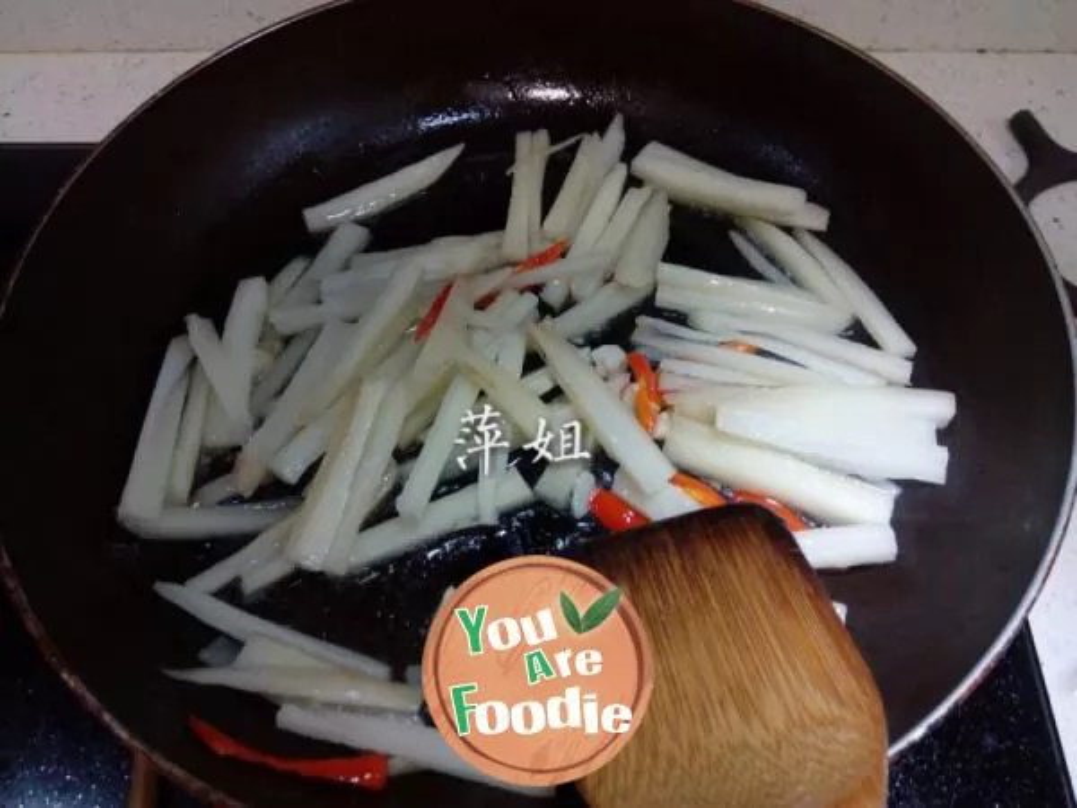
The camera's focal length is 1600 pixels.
1. Determine whether the red chili pepper slice located at 298,765 or the white vegetable strip located at 388,740 is larger by longest dimension.
The white vegetable strip.
2. distance the red chili pepper slice located at 298,765 and the white vegetable strip located at 388,740
A rough figure will do. Don't use digits.
One inch.
3. Give me the range from the camera to the white vegetable strip located at 388,740. A rough figure will do. Don't use digits.
Sixteen inches.
